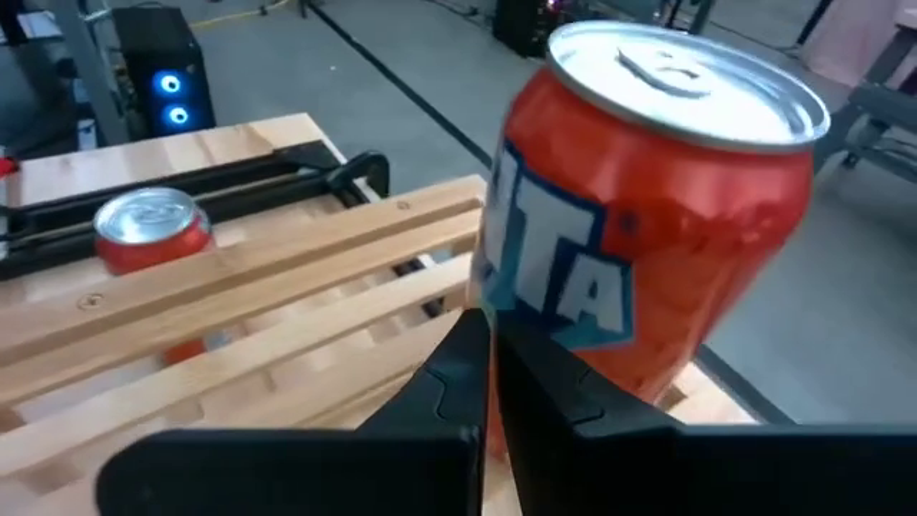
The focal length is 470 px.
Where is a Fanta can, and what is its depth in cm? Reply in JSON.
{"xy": [646, 215], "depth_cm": 8.9}
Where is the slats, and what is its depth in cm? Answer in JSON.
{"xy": [258, 310], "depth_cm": 19.1}
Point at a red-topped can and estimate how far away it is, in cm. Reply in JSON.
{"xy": [151, 228], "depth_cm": 28.3}
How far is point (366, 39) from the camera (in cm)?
320.1
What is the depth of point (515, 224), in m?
0.10
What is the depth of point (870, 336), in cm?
163.8
